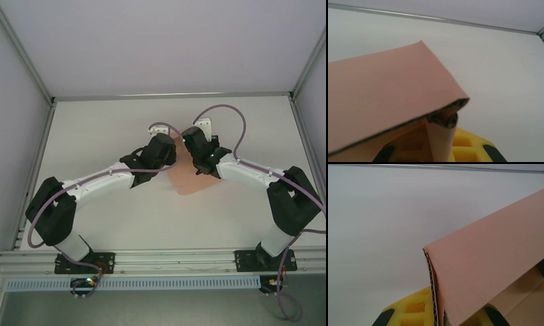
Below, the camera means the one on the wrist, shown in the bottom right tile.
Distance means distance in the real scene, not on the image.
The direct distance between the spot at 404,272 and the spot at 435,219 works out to 14.7 centimetres.
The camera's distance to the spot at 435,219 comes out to 32.3 centimetres.
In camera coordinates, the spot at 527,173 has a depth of 50.8 centimetres.
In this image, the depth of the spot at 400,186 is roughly 35.5 centimetres.
